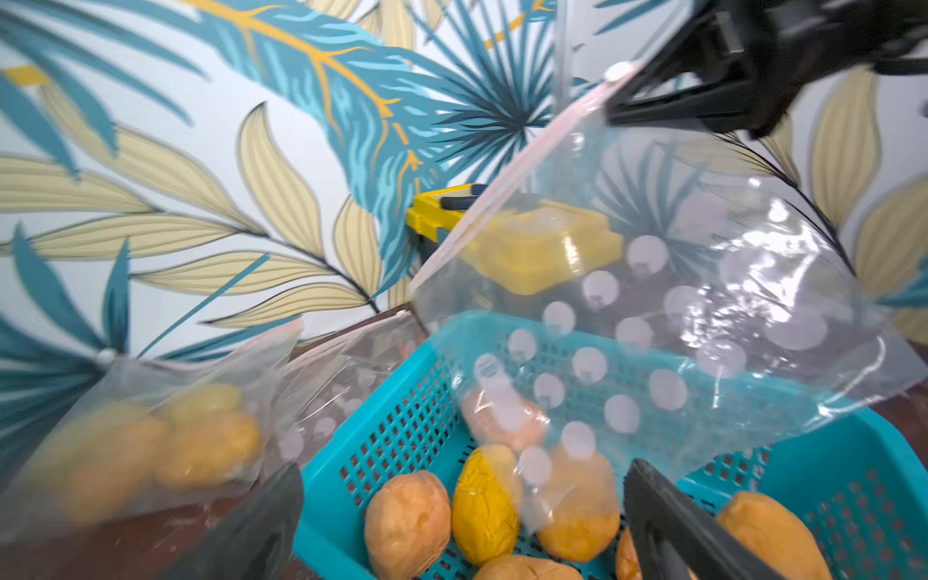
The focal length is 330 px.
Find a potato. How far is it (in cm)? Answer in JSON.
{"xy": [407, 520], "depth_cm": 22.4}
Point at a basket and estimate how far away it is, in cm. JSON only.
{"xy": [826, 492], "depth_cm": 23.4}
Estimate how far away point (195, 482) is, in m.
0.31
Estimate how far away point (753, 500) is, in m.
0.22
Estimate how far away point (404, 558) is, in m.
0.21
